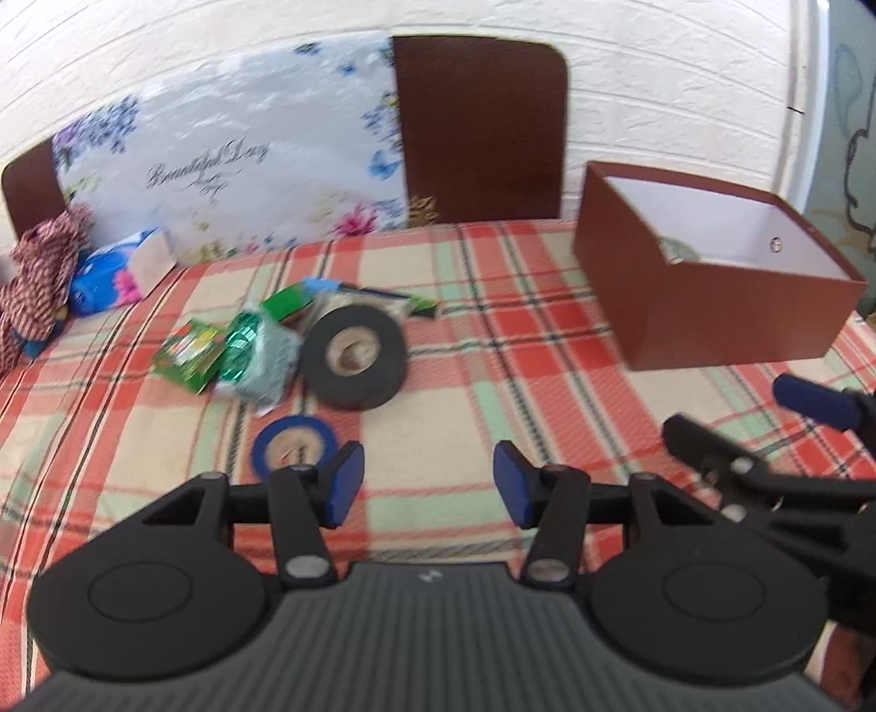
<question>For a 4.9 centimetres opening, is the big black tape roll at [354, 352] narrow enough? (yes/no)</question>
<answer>no</answer>
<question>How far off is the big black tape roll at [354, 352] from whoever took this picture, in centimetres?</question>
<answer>28.6 centimetres</answer>
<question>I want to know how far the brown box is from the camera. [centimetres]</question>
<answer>23.2 centimetres</answer>
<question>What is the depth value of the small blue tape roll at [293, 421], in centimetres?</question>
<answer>25.3 centimetres</answer>
